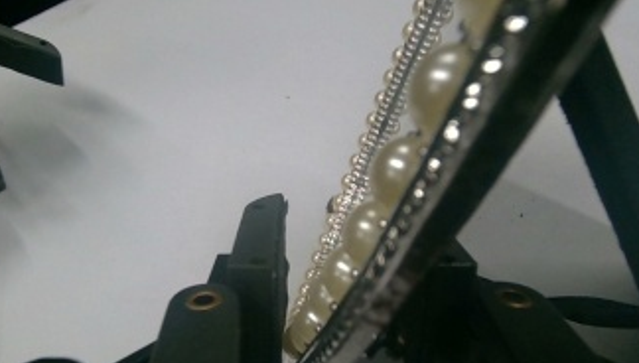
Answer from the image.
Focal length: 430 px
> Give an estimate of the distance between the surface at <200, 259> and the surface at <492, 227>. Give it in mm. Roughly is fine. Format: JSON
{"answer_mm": 117}
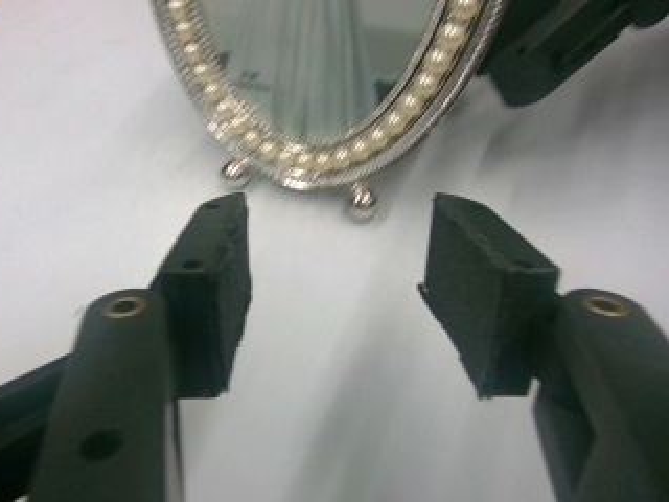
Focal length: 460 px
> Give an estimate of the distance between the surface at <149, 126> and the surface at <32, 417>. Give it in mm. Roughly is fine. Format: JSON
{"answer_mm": 188}
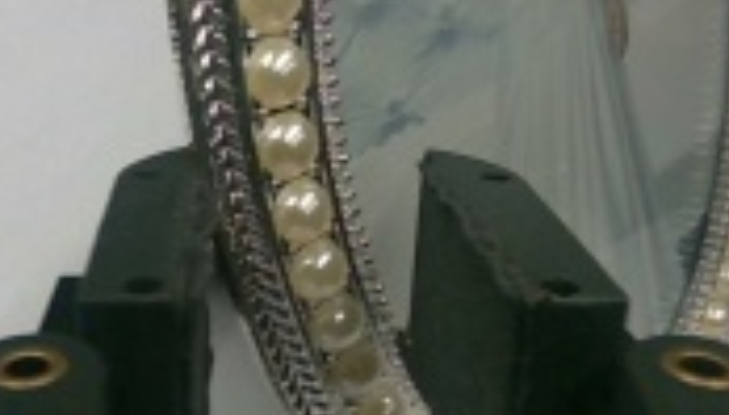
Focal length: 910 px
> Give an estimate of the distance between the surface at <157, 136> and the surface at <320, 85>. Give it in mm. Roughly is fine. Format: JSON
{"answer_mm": 172}
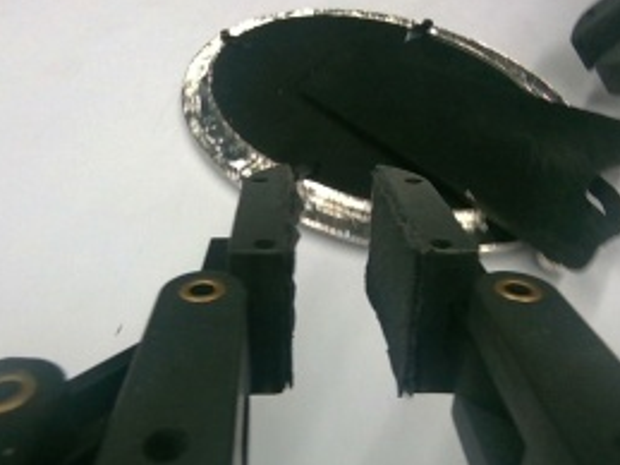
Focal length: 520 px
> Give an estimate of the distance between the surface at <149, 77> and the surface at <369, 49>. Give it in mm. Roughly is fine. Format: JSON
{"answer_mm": 105}
